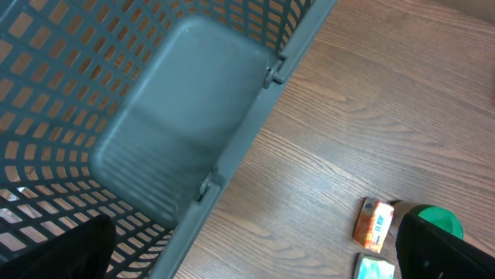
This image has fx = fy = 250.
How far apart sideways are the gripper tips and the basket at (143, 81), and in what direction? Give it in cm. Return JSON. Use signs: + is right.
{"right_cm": -19.5}
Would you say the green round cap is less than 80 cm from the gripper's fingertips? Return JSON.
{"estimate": true}
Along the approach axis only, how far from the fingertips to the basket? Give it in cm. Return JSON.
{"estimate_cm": 39.3}
